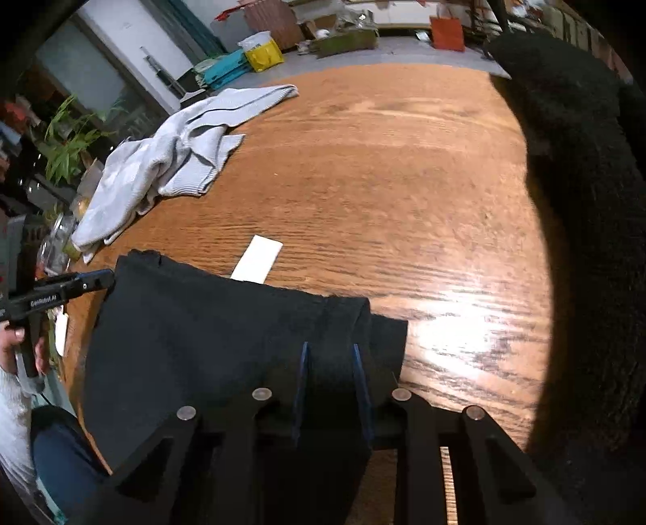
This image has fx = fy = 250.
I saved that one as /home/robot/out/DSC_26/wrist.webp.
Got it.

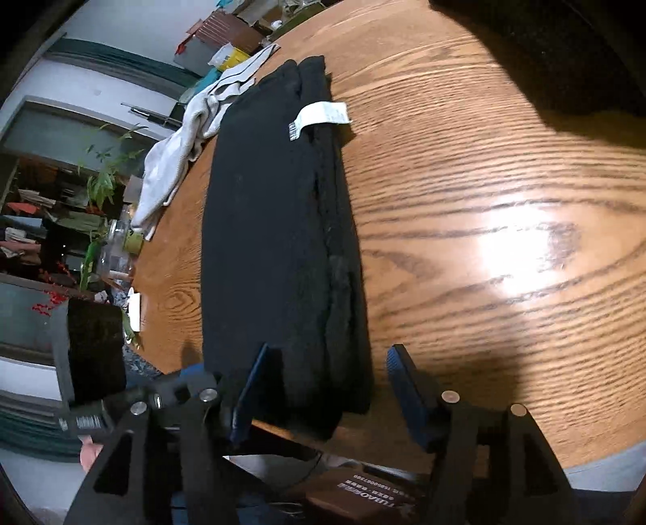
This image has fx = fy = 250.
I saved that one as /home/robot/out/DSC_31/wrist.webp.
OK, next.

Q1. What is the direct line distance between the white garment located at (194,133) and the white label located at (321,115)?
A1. 338 millimetres

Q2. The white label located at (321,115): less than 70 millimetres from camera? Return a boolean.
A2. False

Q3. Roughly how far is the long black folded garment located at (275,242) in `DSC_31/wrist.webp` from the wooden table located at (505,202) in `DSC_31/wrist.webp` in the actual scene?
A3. 145 millimetres

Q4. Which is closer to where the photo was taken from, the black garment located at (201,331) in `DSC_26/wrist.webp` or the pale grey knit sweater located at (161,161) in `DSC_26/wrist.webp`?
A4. The black garment

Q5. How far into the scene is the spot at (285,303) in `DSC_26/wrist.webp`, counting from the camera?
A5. 158 millimetres

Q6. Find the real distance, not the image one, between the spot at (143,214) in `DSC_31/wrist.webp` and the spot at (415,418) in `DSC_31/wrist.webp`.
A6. 622 millimetres

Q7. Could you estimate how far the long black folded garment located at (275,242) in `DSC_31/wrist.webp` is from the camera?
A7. 166 millimetres

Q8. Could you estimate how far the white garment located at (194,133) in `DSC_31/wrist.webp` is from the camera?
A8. 347 millimetres

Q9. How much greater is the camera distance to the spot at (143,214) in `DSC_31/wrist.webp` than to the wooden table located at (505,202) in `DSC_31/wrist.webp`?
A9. 349 millimetres

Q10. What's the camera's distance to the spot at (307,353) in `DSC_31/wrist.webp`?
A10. 136 millimetres

